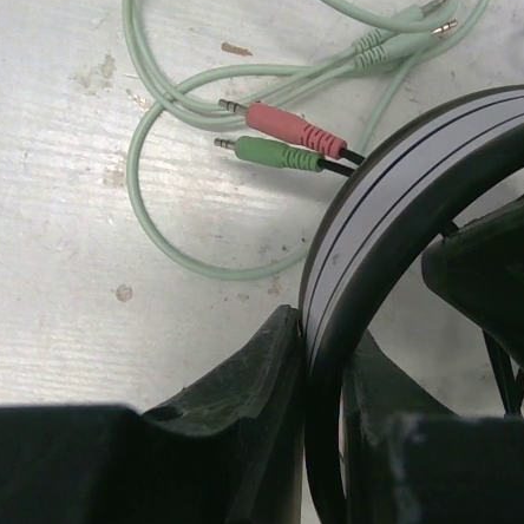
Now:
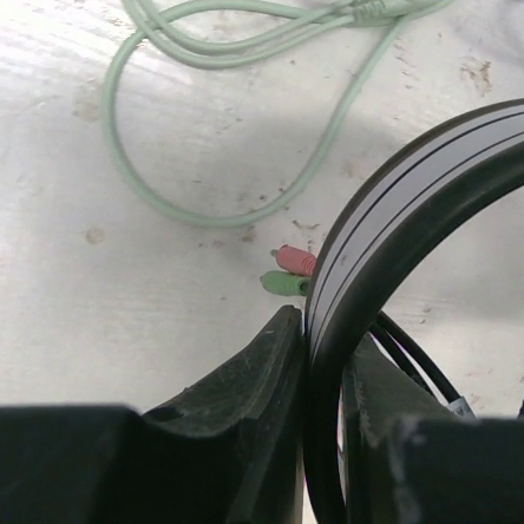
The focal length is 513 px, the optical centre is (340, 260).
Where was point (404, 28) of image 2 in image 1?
[414, 72]
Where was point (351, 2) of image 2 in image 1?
[352, 53]
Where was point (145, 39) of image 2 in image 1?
[164, 111]
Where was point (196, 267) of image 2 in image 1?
[222, 322]
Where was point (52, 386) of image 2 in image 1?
hidden
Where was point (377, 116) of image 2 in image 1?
hidden
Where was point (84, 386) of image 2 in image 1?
hidden
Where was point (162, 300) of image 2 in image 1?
[190, 357]
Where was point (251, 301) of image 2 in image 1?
hidden
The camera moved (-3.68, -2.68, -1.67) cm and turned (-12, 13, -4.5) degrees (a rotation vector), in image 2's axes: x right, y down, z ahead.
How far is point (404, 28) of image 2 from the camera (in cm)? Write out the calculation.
Same point in image 1: (414, 72)
Lens distortion: small
With the camera's turn undone = (414, 72) rotated by (12, -13, 4.5) degrees = (319, -57)
Parallax in x = 319 − 404 = -85 px
Pixels from centre = 319 − 340 = -21 px
Depth = (focal length × move right − pixels from centre × move ahead) ÷ parallax = (513 × (-3.68) − (-21) × (-1.67)) ÷ (-85) = (-1887.84 − 35.07) ÷ (-85) = -1922.91 ÷ (-85) = 22.6 cm
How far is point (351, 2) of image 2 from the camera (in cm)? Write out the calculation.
Same point in image 1: (352, 53)
Lens distortion: small
With the camera's turn undone = (352, 53) rotated by (12, -13, 4.5) degrees = (252, -94)
Parallax in x = 252 − 351 = -99 px
Pixels from centre = 252 − 340 = -88 px
Depth = (focal length × move right − pixels from centre × move ahead) ÷ parallax = (513 × (-3.68) − (-88) × (-1.67)) ÷ (-99) = (-1887.84 − 146.96) ÷ (-99) = -2034.8 ÷ (-99) = 20.6 cm
